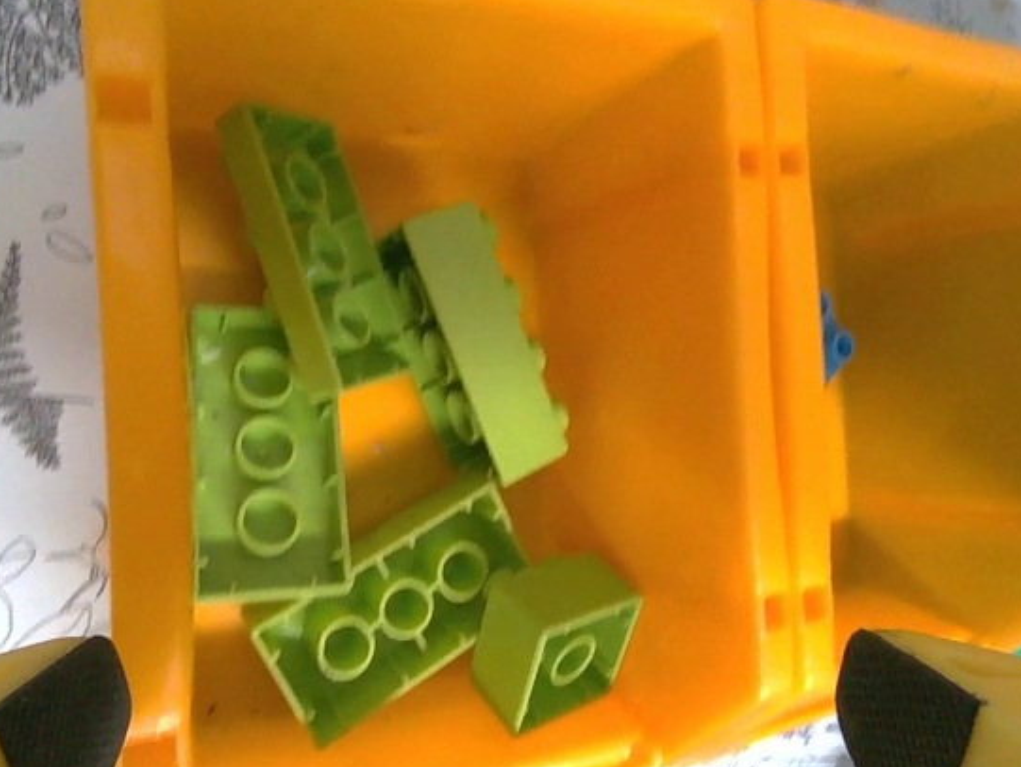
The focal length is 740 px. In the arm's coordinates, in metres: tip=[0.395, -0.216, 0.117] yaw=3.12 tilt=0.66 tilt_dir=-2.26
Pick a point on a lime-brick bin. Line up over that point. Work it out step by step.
Lime-brick bin: pixel (574, 95)
Where the gripper would land: (343, 581)
Gap right in the image: about 0.051 m
Gap up in the image: about 0.107 m
Image right, in the arm's axes = (cos(yaw), sin(yaw)) = (cos(3.12), sin(3.12)) = (-1.000, 0.022)
Image up, in the arm's axes = (-sin(yaw), cos(yaw)) = (-0.022, -1.000)
Move = gap right * image right + gap up * image up = 0.051 * (-1.000, 0.022) + 0.107 * (-0.022, -1.000) = (-0.053, -0.106) m
Target = tip + move = (0.395, -0.216) + (-0.053, -0.106) = (0.342, -0.322) m
Distance to move = sqrt((-0.053)^2 + (-0.106)^2) = 0.119 m
Lined up to begin with (within 0.02 m)? 0.119 >= 0.02, so no
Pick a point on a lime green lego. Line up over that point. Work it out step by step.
Lime green lego: pixel (561, 616)
Where the gripper would land: (343, 581)
Gap right in the image: about 0.045 m
Gap up in the image: about -0.010 m
Image right, in the arm's axes = (cos(yaw), sin(yaw)) = (cos(3.12), sin(3.12)) = (-1.000, 0.022)
Image up, in the arm's axes = (-sin(yaw), cos(yaw)) = (-0.022, -1.000)
Move = gap right * image right + gap up * image up = 0.045 * (-1.000, 0.022) + (-0.010) * (-0.022, -1.000) = (-0.045, 0.011) m
Target = tip + move = (0.395, -0.216) + (-0.045, 0.011) = (0.350, -0.205) m
Distance to move = sqrt((-0.045)^2 + 0.011^2) = 0.046 m
Lined up to begin with (within 0.02 m)? 0.046 >= 0.02, so no
